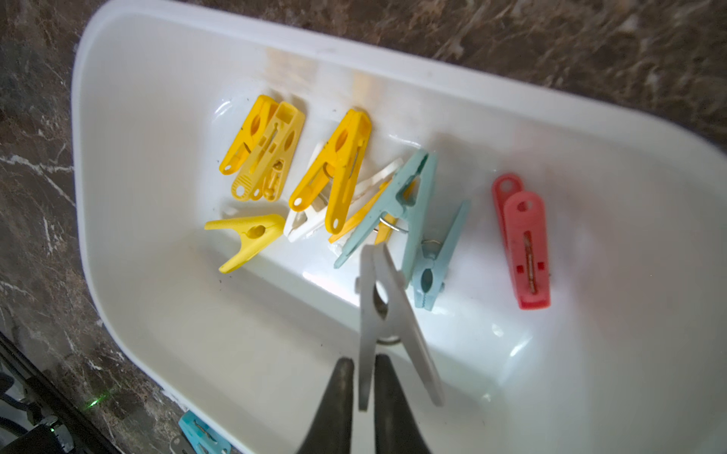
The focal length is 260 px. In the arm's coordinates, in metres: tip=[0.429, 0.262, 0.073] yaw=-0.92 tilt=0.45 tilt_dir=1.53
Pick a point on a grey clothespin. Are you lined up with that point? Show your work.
Grey clothespin: at (367, 322)
Going straight down, the gripper lands at: (363, 370)
Gap right in the picture: about 0.003 m
Gap up in the picture: about 0.022 m
Picture right, in the arm's axes = (cos(yaw), sin(yaw)) = (cos(-0.92), sin(-0.92)) = (0.606, -0.796)
Picture up, in the arm's axes = (-sin(yaw), cos(yaw)) = (0.796, 0.606)
Move = gap right * picture right + gap up * picture up = 0.003 * (0.606, -0.796) + 0.022 * (0.796, 0.606) = (0.019, 0.011) m
Goal = tip + move = (0.429, 0.262) + (0.019, 0.011) = (0.448, 0.273) m
Distance to move = sqrt(0.019^2 + 0.011^2) = 0.022 m
Lined up (within 0.02 m)? 0.022 >= 0.02, so no
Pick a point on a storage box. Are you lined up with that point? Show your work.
Storage box: at (197, 333)
Going straight down, the gripper lands at: (363, 370)
Gap right in the picture: about -0.117 m
Gap up in the picture: about -0.024 m (as if seen from straight overhead; perspective puts the point's pixel above the landing spot)
Picture right, in the arm's axes = (cos(yaw), sin(yaw)) = (cos(-0.92), sin(-0.92)) = (0.606, -0.796)
Picture up, in the arm's axes = (-sin(yaw), cos(yaw)) = (0.796, 0.606)
Move = gap right * picture right + gap up * picture up = -0.117 * (0.606, -0.796) + (-0.024) * (0.796, 0.606) = (-0.090, 0.079) m
Goal = tip + move = (0.429, 0.262) + (-0.090, 0.079) = (0.339, 0.341) m
Distance to move = sqrt((-0.090)^2 + 0.079^2) = 0.120 m
Lined up (within 0.02 m)? 0.120 >= 0.02, so no
